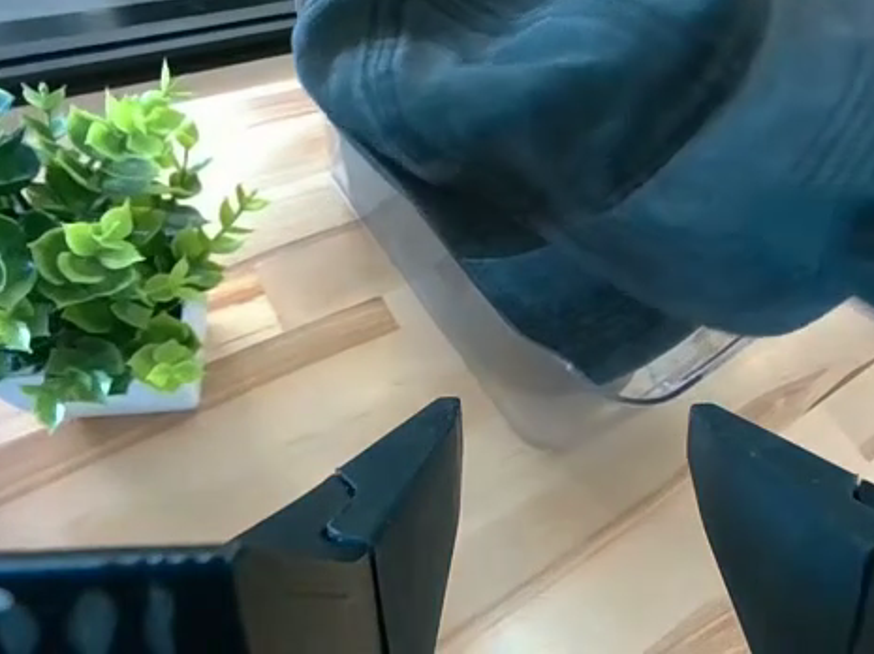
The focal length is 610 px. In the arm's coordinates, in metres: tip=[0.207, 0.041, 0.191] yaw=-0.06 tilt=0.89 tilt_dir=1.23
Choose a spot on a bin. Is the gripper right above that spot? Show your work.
Bin: pixel (542, 380)
Going straight down, the gripper lands at: (409, 559)
Error right in the picture ≈ 0.062 m
Error up in the picture ≈ 0.094 m
Picture right, in the arm's axes = (cos(yaw), sin(yaw)) = (cos(-0.06), sin(-0.06)) = (0.998, -0.060)
Picture up, in the arm's axes = (-sin(yaw), cos(yaw)) = (0.060, 0.998)
Move = error right × picture right + error up × picture up = 0.062 × (0.998, -0.060) + 0.094 × (0.060, 0.998) = (0.068, 0.090) m
New position = tip + move = (0.207, 0.041) + (0.068, 0.090) = (0.275, 0.131) m
Length of the move = √(0.068² + 0.090²) = 0.113 m
Lined up (within 0.02 m)? 0.113 ≥ 0.02, so no
